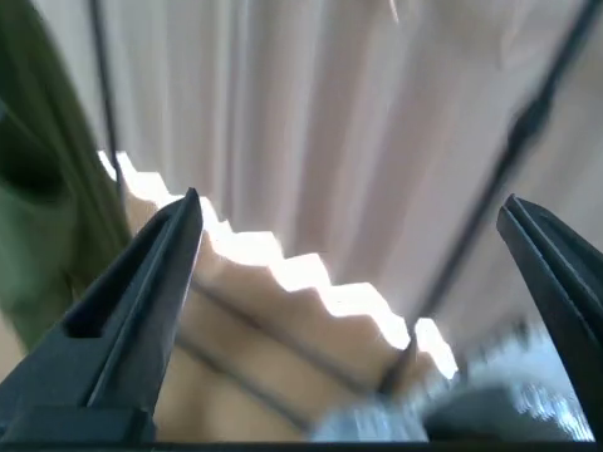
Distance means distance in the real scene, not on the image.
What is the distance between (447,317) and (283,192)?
1.806 ft

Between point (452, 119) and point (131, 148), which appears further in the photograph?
point (131, 148)

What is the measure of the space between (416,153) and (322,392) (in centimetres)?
61.3

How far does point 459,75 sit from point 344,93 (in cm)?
22.6

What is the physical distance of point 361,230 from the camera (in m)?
1.035

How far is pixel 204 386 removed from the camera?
977 millimetres

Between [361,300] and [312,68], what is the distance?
0.663m

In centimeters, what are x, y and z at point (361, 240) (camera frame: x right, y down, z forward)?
(15.8, 3.8, 105.6)

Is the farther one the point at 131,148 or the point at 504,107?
the point at 131,148

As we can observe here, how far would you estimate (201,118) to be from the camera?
103.6 centimetres

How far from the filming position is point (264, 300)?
3.815 feet

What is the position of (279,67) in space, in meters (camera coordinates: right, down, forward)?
(-0.044, -0.331, 0.859)

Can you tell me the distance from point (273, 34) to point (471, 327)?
33.76 inches

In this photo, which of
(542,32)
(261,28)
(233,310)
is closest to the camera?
(542,32)

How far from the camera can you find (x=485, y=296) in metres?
0.978

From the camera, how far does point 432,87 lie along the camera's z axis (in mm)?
745

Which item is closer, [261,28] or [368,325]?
[261,28]

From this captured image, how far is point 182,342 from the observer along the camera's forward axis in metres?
1.062

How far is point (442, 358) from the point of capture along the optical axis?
3.596 ft

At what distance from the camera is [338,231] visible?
1.067 m

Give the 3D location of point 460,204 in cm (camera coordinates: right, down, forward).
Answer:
(34.4, -4.7, 86.3)

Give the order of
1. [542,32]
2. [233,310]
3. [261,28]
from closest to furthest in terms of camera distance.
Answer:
[542,32] < [261,28] < [233,310]

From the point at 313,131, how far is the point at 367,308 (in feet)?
1.778
